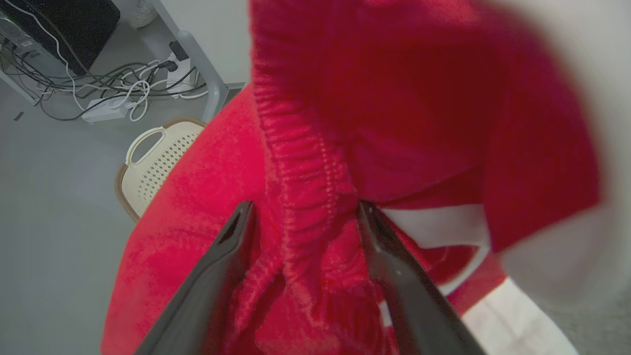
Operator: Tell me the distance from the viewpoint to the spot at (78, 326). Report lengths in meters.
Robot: Around 0.604 m
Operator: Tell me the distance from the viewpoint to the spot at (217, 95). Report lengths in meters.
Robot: Around 0.774 m
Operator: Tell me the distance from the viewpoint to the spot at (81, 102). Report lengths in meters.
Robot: Around 1.089 m
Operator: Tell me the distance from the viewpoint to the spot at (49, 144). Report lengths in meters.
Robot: Around 1.057 m
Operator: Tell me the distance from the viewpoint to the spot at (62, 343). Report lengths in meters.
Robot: Around 0.582 m
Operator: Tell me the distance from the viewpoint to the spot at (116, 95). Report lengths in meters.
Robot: Around 1.032 m
